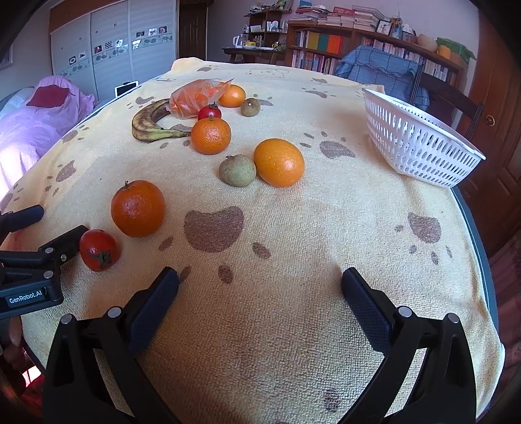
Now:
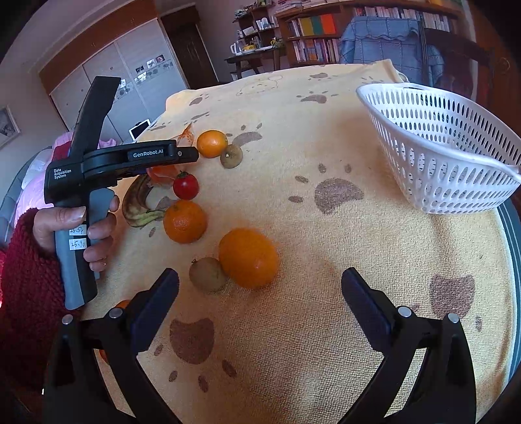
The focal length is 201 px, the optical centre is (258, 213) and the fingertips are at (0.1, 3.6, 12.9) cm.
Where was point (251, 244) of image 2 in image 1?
[285, 149]
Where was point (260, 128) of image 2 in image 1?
[271, 99]
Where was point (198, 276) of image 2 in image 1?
[231, 168]
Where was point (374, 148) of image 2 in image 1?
[363, 135]
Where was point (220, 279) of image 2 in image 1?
[251, 174]
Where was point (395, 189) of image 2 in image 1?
[378, 158]
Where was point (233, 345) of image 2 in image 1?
[266, 229]
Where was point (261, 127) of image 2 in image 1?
[272, 99]
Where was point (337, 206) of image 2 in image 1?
[337, 156]
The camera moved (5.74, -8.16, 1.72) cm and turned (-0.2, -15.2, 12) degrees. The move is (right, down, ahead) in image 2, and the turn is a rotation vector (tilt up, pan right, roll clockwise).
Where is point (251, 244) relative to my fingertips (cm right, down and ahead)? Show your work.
Match in image 1: (285, 149)
Lens distortion: small
Without the rotation = (285, 149) rotated by (0.2, 15.2, -12) degrees = (327, 134)
Parallax in y = 134 - 244 = -110 px
Pixels from centre = 134 - 213 = -79 px
Depth = (focal length * move down - pixels from centre * move ahead) / parallax = (201 * (-8.16) - (-79) * 1.72) / (-110) = (-1640.16 - (-135.88)) / (-110) = -1504.28 / (-110) = 13.7 cm
Right of the camera = (x - centre x) * depth / focal length = (251 - 258) * 13.7 / 201 = -0.5 cm
Down from the camera = (y - centre y) * depth / focal length = (244 - 213) * 13.7 / 201 = 2.1 cm
Offset = (right, down, depth) - fingertips = (-0.5, 2.1, 13.7) - (0.1, 3.6, 12.9) = (-0.6, -1.5, 0.8) cm
Is that point where the fingertips would close? maybe
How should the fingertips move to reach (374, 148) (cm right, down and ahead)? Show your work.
Match in image 1: (363, 135)
Lens distortion: too large to triangulate
Depth by eye ≈ 19.2 cm
Right of the camera ≈ 13.2 cm
Down from the camera ≈ -7.4 cm
Offset = (right, down, depth) - fingertips = (13.2, -7.4, 19.2) - (0.1, 3.6, 12.9) = (13.1, -11.0, 6.3) cm
Is that point where the fingertips would close? no
